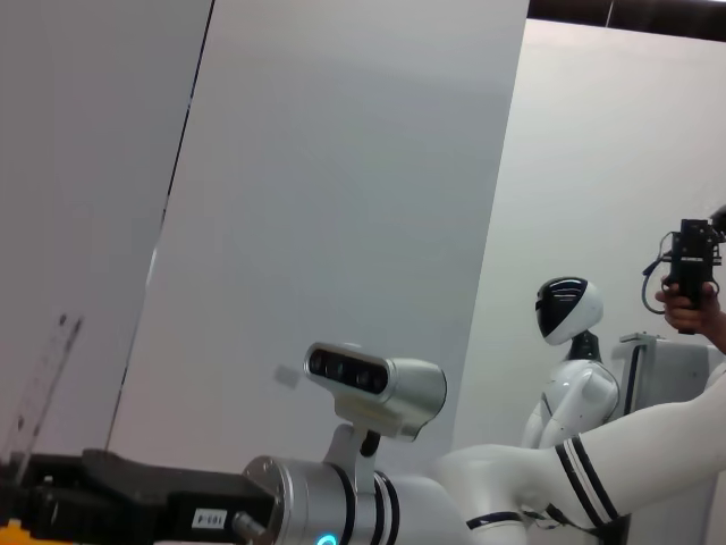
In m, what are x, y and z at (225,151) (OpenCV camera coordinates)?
(-0.163, -0.155, 0.864)

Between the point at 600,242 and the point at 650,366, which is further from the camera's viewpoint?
the point at 600,242

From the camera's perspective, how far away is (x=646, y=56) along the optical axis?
3.042 meters

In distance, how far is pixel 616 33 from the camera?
10.085ft

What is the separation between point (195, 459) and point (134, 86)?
43.0cm

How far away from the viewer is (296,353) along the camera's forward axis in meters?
0.824

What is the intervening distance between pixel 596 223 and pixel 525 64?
77.4 cm

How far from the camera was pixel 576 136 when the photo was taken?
2988mm

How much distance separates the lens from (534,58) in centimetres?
307.0

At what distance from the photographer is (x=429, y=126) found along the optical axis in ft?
2.761

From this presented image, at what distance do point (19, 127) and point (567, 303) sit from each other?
5.723 feet

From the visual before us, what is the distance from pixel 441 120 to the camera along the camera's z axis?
2.760 feet

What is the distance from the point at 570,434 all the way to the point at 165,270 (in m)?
1.354

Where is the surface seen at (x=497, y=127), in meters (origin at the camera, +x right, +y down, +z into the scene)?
(0.170, -0.177, 0.831)

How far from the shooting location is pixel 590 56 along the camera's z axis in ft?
10.039

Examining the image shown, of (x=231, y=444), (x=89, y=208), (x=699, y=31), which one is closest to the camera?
(x=89, y=208)

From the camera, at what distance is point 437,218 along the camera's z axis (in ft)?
2.710

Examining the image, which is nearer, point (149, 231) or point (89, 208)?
point (89, 208)

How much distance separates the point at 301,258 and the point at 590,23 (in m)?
3.144

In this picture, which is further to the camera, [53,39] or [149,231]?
[149,231]

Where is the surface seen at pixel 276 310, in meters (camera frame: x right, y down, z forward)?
(-0.096, 0.042, 0.833)

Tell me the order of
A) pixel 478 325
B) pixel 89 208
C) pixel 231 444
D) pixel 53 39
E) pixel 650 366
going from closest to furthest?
pixel 53 39, pixel 89 208, pixel 231 444, pixel 650 366, pixel 478 325

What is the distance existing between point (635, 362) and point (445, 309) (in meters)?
1.358
